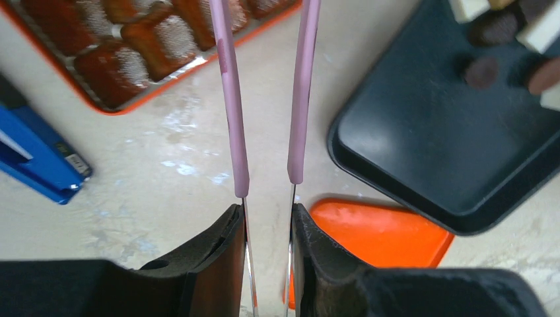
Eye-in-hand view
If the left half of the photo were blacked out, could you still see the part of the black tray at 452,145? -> yes
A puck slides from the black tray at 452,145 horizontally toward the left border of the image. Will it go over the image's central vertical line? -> yes
